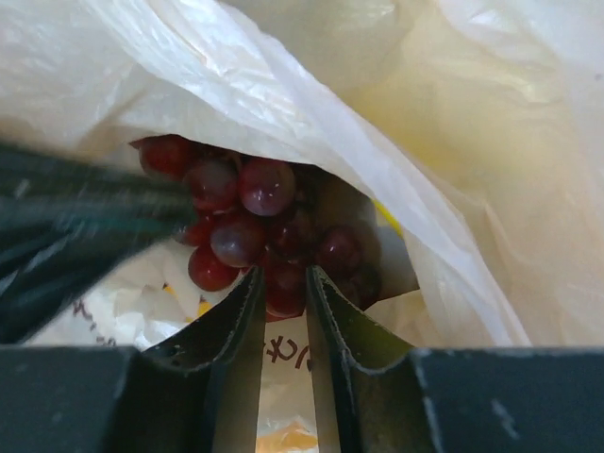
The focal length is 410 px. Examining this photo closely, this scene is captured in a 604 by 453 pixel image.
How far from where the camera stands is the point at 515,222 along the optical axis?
6.83 inches

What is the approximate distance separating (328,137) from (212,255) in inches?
3.05

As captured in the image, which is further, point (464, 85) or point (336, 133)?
point (464, 85)

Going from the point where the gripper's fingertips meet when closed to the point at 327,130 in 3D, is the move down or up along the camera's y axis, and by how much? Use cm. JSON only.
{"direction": "up", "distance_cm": 4.2}

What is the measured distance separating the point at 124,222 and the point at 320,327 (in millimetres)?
63

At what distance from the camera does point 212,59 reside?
0.115 meters

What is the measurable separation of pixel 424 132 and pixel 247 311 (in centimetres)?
12.1

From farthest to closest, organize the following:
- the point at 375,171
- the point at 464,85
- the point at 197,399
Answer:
the point at 464,85, the point at 375,171, the point at 197,399

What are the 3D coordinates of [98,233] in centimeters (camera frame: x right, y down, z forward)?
(-5.6, 0.2, 11.0)

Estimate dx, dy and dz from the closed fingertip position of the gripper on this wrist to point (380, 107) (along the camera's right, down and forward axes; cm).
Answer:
(4.0, -7.0, 3.1)

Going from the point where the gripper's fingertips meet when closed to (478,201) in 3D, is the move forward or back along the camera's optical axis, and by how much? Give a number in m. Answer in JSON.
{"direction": "forward", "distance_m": 0.025}

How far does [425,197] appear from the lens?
0.101 meters

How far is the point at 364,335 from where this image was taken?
83 millimetres

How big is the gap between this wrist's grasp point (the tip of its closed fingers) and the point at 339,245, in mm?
24

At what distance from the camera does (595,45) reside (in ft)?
0.521

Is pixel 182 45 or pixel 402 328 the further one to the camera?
pixel 402 328

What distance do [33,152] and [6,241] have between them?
23 mm

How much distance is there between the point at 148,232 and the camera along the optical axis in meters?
0.123

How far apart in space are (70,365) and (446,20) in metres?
0.189

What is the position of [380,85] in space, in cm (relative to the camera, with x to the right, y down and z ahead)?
(3.5, -6.2, 18.0)

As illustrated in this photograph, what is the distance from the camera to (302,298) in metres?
0.153

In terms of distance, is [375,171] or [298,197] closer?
[375,171]

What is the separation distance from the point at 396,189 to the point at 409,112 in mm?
90

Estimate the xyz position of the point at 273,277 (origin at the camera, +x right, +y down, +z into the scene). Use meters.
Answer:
(-0.011, 0.019, 0.152)

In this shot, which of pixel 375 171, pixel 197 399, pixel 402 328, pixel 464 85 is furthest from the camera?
pixel 464 85

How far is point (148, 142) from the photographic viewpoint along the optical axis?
161mm

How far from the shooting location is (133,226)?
0.117 meters
